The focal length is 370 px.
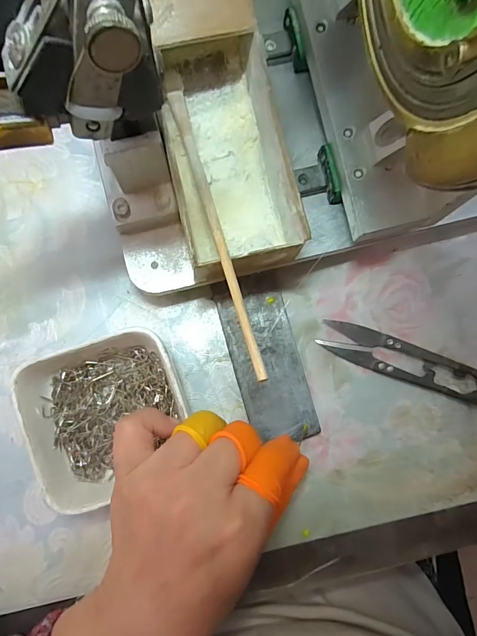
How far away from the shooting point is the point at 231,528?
13.1 cm

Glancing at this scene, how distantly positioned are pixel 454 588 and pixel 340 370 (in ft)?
1.48

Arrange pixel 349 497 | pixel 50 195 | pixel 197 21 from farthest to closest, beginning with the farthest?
pixel 50 195 → pixel 349 497 → pixel 197 21

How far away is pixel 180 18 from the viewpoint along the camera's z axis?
17.1 cm

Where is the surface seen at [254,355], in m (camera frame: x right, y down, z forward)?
(0.006, 0.016, 0.144)

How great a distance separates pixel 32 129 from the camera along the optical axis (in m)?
0.11

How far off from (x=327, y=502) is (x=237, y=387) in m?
0.09

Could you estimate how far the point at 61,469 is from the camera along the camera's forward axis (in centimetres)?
17.9

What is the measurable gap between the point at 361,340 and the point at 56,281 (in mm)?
180

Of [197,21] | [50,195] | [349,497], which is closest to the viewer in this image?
[197,21]

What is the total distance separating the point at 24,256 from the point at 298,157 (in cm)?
16.4

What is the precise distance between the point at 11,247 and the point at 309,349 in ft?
0.60

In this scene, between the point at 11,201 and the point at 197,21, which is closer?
the point at 197,21

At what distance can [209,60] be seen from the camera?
8.32 inches

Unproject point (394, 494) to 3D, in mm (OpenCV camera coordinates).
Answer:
(92, 104, 204)

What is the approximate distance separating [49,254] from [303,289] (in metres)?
0.15

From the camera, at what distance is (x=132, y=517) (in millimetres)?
146

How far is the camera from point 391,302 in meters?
0.22

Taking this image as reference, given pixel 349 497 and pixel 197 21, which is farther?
pixel 349 497

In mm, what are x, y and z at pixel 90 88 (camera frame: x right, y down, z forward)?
(-39, -58, 104)

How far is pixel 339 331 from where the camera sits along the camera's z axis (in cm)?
21.6

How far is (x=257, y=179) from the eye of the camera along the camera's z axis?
203 millimetres
